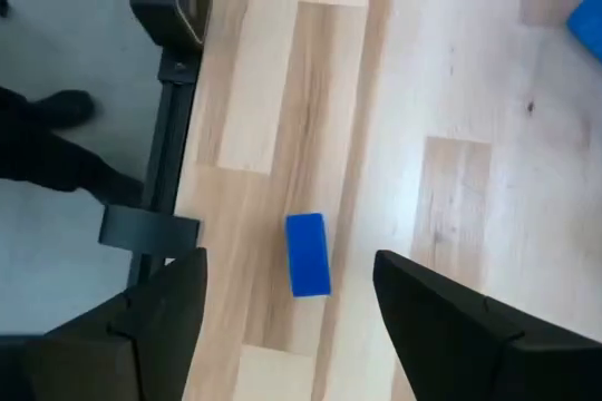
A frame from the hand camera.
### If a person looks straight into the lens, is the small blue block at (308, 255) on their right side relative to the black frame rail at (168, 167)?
no

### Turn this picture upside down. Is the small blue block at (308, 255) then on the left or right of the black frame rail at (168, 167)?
left

